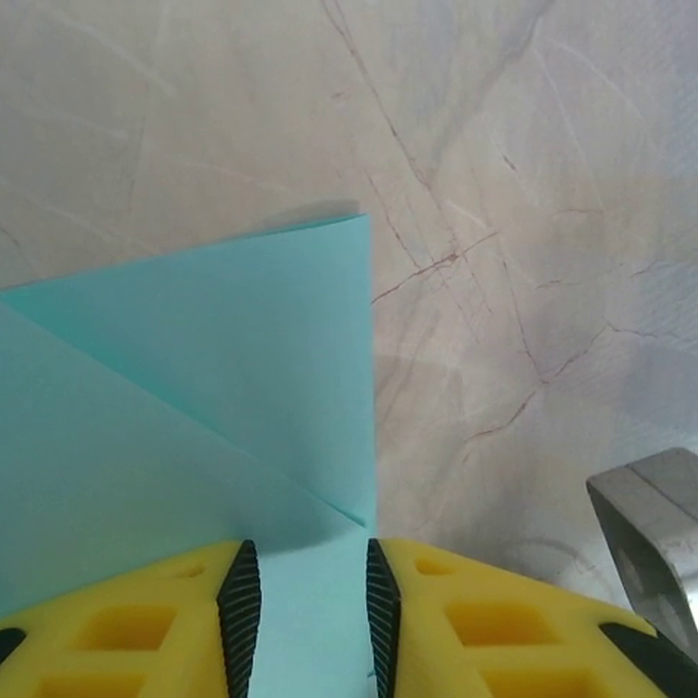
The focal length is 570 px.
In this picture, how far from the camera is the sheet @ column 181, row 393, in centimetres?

The sheet @ column 181, row 393 sits about 7.7 centimetres away.

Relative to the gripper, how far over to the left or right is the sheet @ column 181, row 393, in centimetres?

Just about 1.7 centimetres left.

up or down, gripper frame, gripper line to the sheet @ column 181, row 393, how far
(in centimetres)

Should be 3.3 centimetres up.

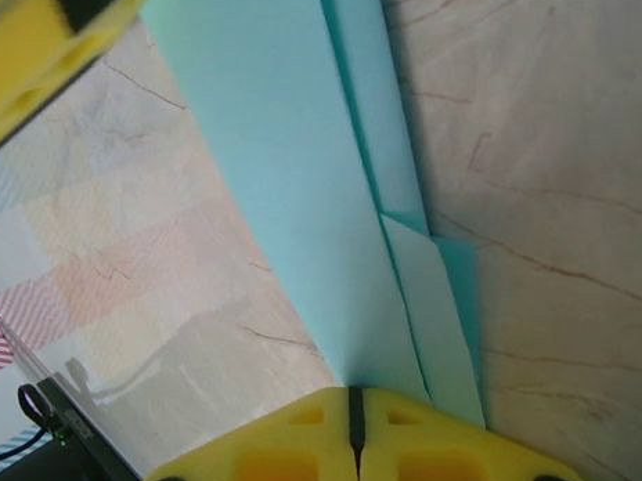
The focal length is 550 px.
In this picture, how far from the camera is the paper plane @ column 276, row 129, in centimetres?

The paper plane @ column 276, row 129 sits about 7.8 centimetres away.

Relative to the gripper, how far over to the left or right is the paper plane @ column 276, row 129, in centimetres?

Just about 1.2 centimetres left.

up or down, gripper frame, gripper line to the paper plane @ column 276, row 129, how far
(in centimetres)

Should be 4.9 centimetres up.

